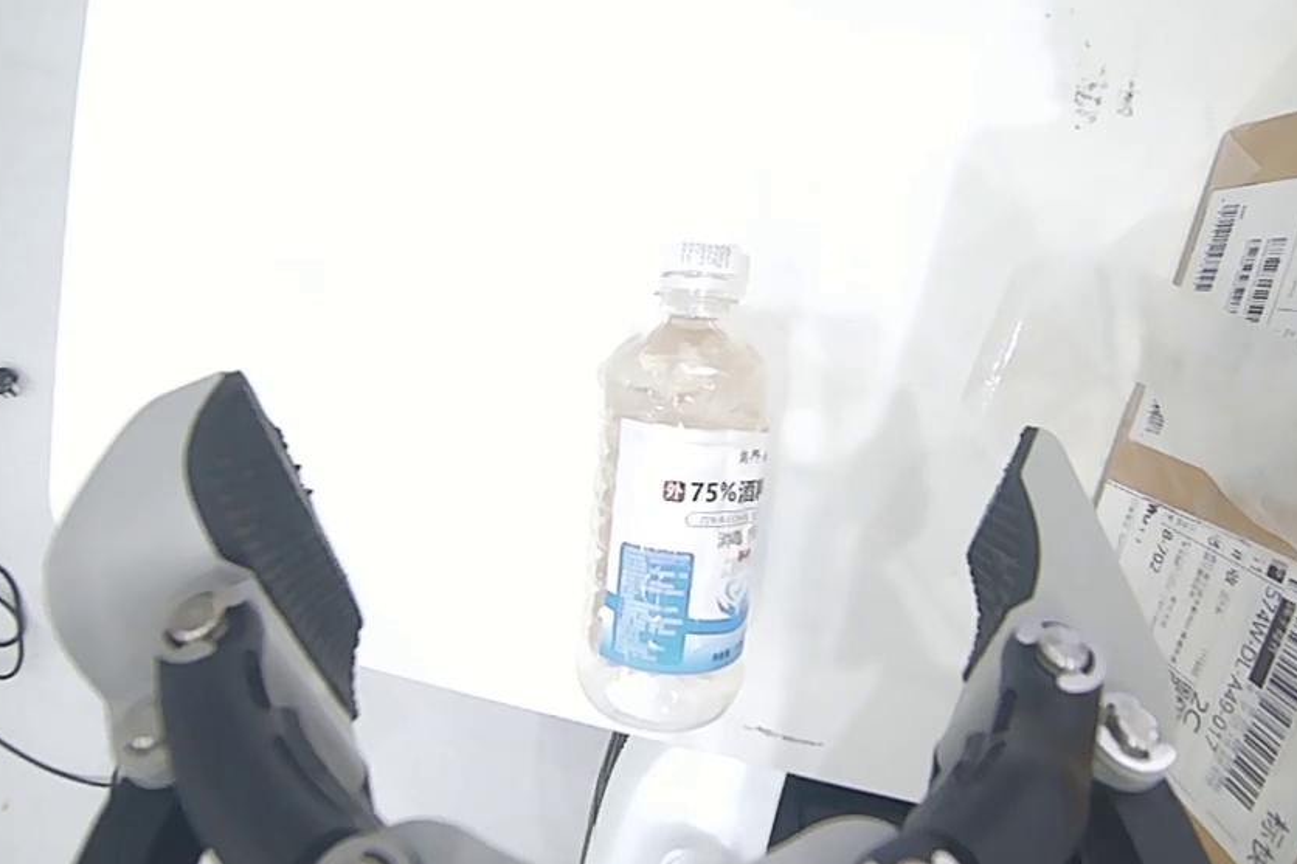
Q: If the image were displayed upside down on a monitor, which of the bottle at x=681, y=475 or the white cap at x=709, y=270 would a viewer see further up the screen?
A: the bottle
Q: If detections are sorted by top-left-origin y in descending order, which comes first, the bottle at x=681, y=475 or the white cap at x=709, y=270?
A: the bottle
